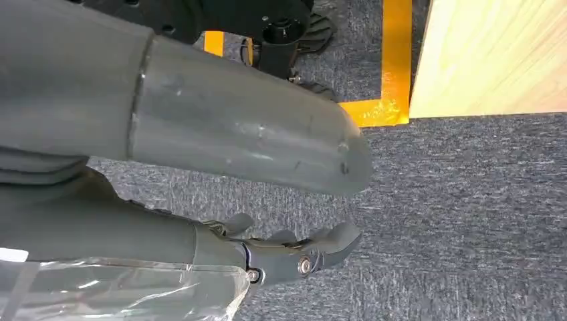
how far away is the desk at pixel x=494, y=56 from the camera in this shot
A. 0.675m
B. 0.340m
B.
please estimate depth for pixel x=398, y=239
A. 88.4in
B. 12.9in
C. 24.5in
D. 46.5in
C.
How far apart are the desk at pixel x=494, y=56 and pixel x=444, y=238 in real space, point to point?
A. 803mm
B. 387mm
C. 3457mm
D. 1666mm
B.
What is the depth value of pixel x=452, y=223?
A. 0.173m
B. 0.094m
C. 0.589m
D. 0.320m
C.
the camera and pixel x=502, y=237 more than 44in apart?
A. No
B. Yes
A.
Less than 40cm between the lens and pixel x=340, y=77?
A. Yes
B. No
B.
